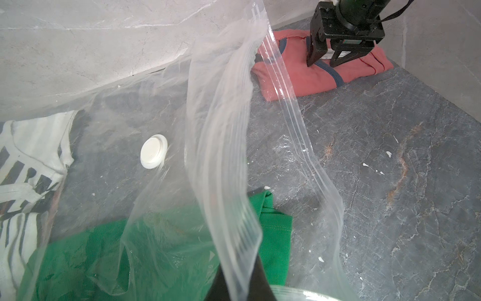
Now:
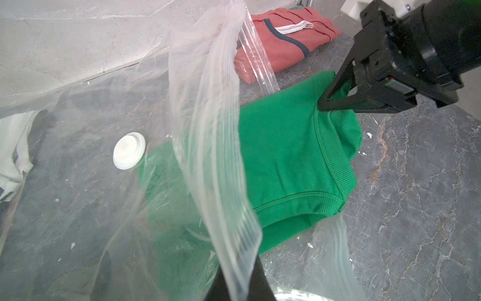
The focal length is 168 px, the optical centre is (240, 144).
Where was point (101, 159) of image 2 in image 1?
[130, 159]
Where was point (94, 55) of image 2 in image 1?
[126, 60]
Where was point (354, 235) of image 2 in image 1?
[365, 255]
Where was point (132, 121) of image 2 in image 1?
[158, 125]
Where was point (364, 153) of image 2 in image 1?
[381, 173]
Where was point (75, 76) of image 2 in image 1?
[108, 78]
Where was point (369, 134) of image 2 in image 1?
[388, 153]
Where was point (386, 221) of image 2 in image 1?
[400, 244]
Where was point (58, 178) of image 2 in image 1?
[94, 174]
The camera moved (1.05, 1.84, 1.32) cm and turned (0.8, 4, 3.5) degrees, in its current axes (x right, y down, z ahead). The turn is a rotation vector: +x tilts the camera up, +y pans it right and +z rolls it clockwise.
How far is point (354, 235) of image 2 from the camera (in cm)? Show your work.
Match in image 1: (365, 255)
Lens distortion: small, but non-square pixels can throw off triangulation
Depth: about 20.7 cm
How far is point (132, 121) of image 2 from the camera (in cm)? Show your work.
Match in image 1: (158, 125)
Lens distortion: small
With the camera's turn undone = (158, 125) rotated by (-0.8, -4, -3.5) degrees = (142, 132)
Shift in y = 132 - 121 = 11 px
Pixels from centre = 132 - 144 = -12 px
Depth = (focal length * move down - pixels from centre * move ahead) / shift = (168 * 1.84 - (-12) * 1.32) / 11 = (309.12 - (-15.84)) / 11 = 324.96 / 11 = 29.5 cm
